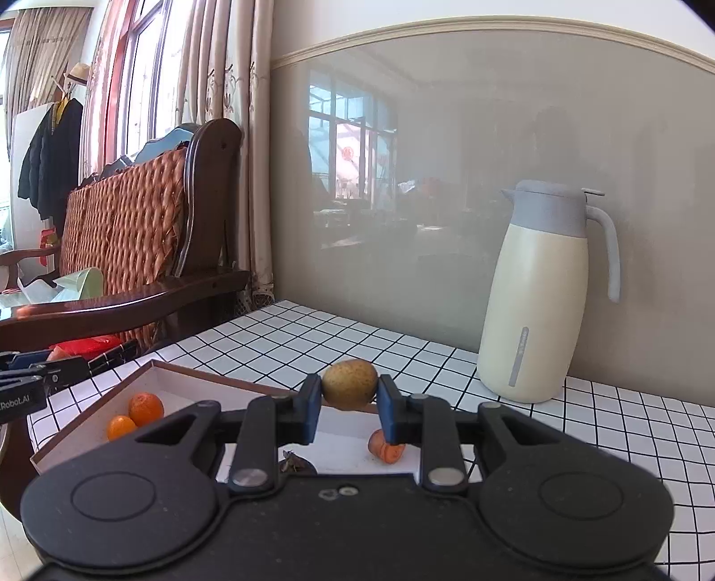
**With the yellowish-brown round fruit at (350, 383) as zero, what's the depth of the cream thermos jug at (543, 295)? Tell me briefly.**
That's about 20.4 cm.

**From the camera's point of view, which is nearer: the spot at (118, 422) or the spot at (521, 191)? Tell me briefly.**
The spot at (118, 422) is in front.

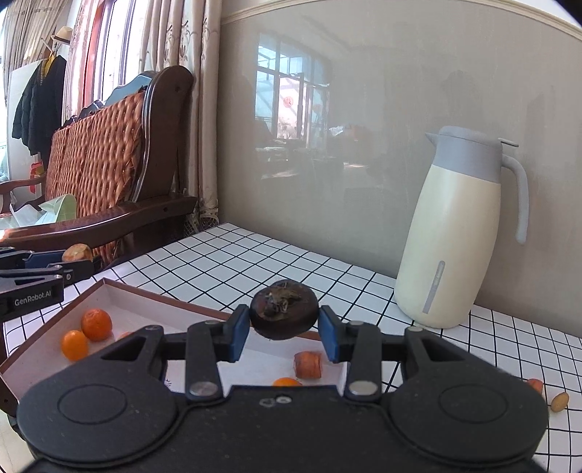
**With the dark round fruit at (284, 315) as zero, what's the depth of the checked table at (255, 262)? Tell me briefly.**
That's about 35.9 cm.

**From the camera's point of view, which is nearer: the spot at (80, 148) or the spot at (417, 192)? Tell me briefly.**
The spot at (417, 192) is in front.

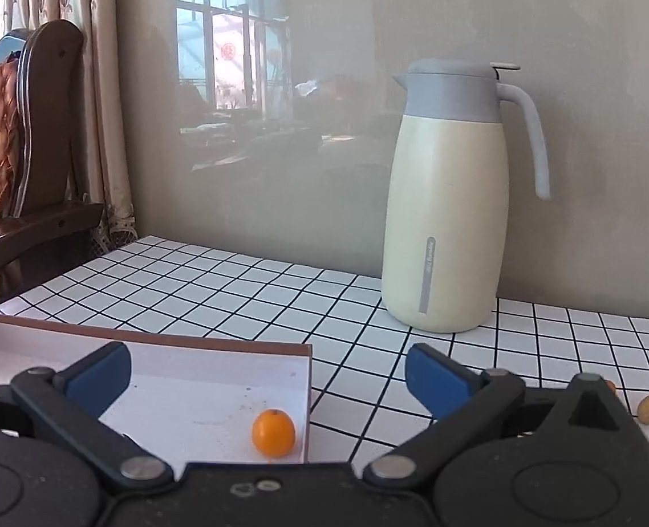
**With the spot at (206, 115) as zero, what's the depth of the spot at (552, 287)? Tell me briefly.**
That's about -11.4 cm.

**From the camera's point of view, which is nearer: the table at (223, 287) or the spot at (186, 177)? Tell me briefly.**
The table at (223, 287) is in front.

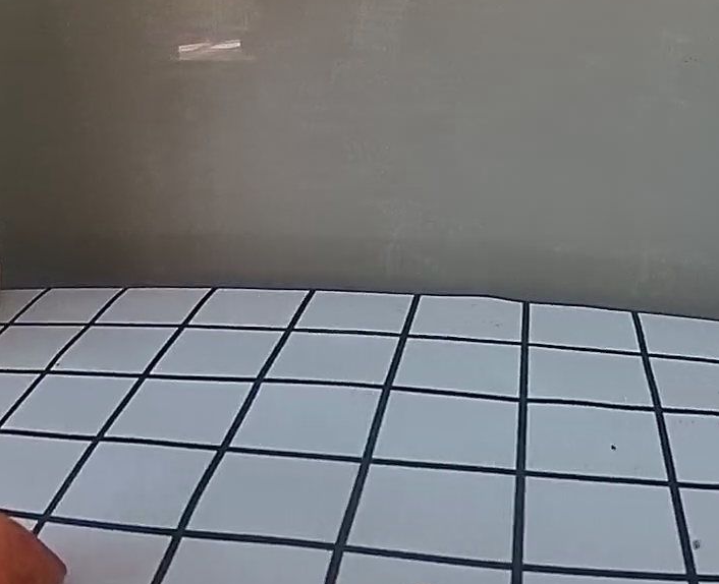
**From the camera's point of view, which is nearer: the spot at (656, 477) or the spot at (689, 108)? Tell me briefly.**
The spot at (656, 477) is in front.

